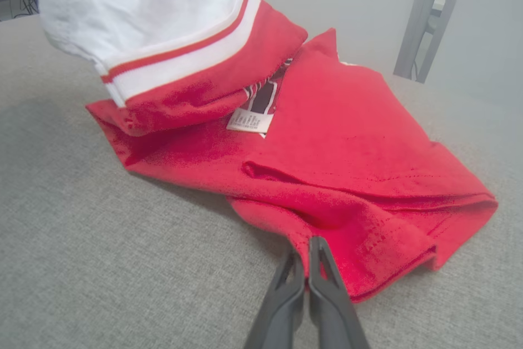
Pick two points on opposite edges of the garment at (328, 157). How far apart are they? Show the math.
Physical span ≈ 19.5 cm
Edge pixels: (146, 51), (468, 238)
Span in the image = sqrt((468 - 146)^2 + (238 - 51)^2) = 372 px
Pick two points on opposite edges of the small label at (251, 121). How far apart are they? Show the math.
Physical span ≈ 2.7 cm
Edge pixels: (230, 118), (269, 125)
Span in the image = sqrt((269 - 230)^2 + (125 - 118)^2) = 40 px
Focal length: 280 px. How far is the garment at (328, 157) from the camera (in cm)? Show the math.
Distance from the camera = focal length * physical span / span in the image = 280 * 19.5 / 372 = 14.7 cm
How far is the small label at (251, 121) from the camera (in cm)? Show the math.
Distance from the camera = focal length * physical span / span in the image = 280 * 2.7 / 40 = 18.9 cm
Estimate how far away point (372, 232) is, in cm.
12.9
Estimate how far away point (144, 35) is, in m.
0.13
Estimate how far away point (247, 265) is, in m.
0.14
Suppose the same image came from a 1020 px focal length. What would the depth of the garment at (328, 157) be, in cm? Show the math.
Distance from the camera = focal length * physical span / span in the image = 1020 * 19.5 / 372 = 53.5 cm
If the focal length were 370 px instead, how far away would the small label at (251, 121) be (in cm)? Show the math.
Distance from the camera = focal length * physical span / span in the image = 370 * 2.7 / 40 = 25.0 cm
